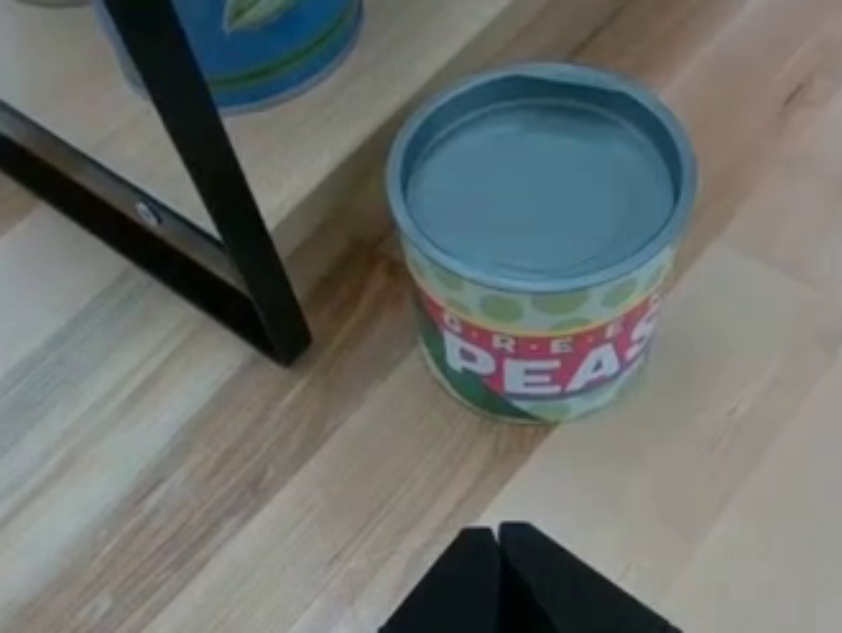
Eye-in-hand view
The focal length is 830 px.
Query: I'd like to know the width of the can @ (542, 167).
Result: Approximately 5.5 cm.
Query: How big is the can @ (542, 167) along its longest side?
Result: Approximately 8.2 cm.
